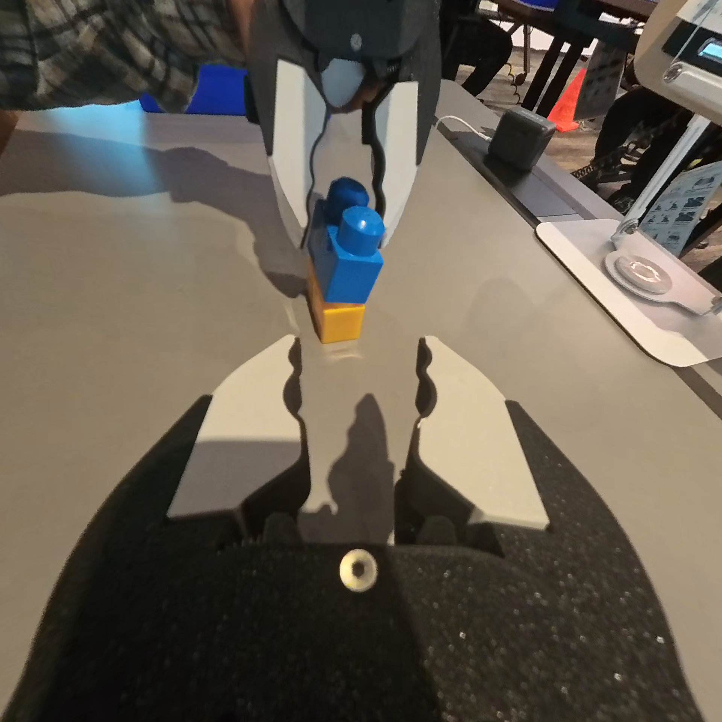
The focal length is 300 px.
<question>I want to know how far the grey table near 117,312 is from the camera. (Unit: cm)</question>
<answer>approx. 23.6 centimetres</answer>
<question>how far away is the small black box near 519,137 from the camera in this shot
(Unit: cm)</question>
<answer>approx. 45.7 centimetres</answer>
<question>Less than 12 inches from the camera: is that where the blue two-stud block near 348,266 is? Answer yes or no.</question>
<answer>yes</answer>
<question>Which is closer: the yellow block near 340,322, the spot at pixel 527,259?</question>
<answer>the yellow block near 340,322</answer>
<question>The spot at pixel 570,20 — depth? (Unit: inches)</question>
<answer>approx. 58.1 inches</answer>
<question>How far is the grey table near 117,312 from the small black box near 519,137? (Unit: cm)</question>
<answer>approx. 56.9 centimetres</answer>
